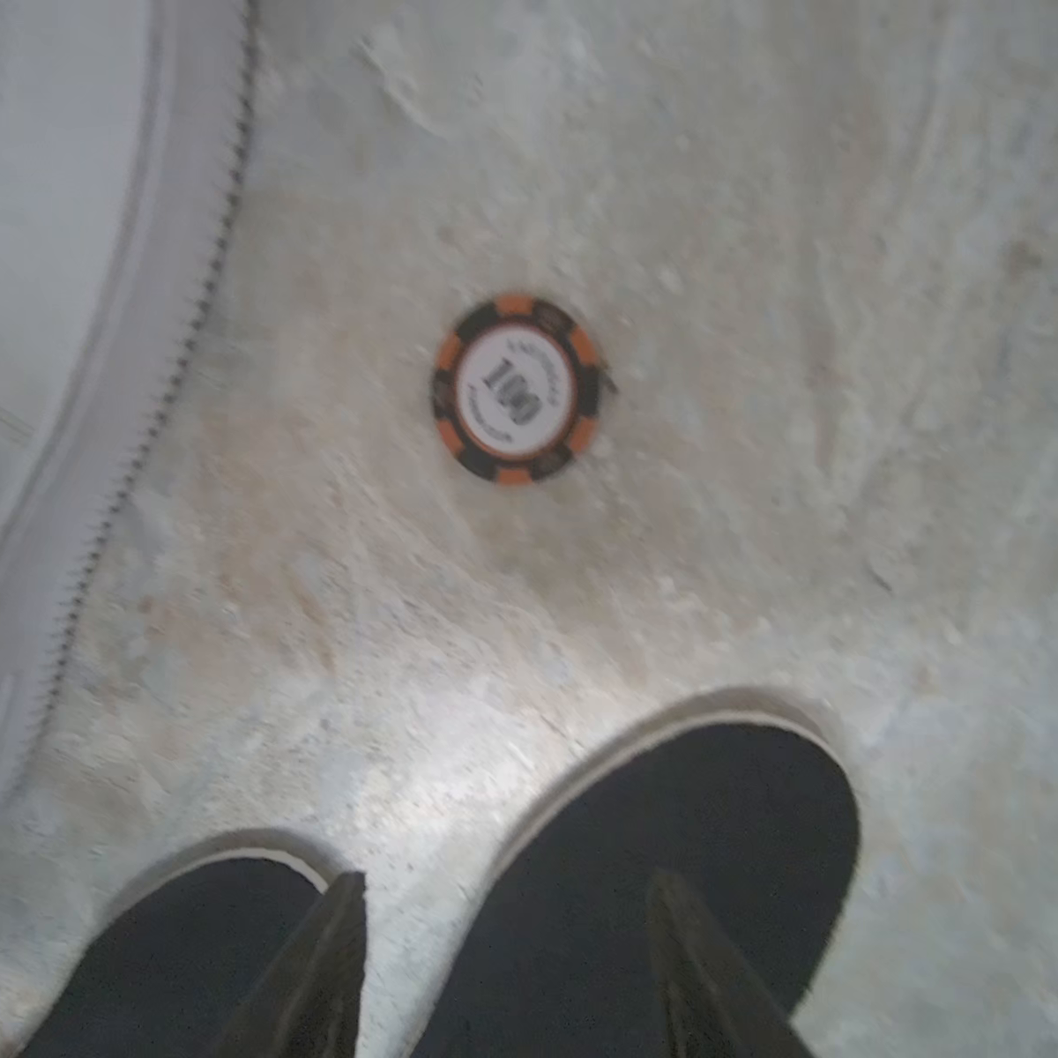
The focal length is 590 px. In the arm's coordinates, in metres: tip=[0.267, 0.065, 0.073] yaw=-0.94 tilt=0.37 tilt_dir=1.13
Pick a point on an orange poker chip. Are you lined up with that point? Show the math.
Orange poker chip: pixel (516, 386)
Going straight down, the gripper lands at: (551, 736)
Error right in the picture ≈ -0.011 m
Error up in the picture ≈ 0.082 m
Picture right, in the arm's axes = (cos(yaw), sin(yaw)) = (cos(-0.94), sin(-0.94)) = (0.590, -0.808)
Picture up, in the arm's axes = (-sin(yaw), cos(yaw)) = (0.808, 0.590)
Move = error right * picture right + error up * picture up = -0.011 * (0.590, -0.808) + 0.082 * (0.808, 0.590) = (0.060, 0.057) m
New position = tip + move = (0.267, 0.065) + (0.060, 0.057) = (0.327, 0.122) m
Length of the move = sqrt(0.060^2 + 0.057^2) = 0.083 m
Lined up (within 0.02 m)? 0.083 >= 0.02, so no
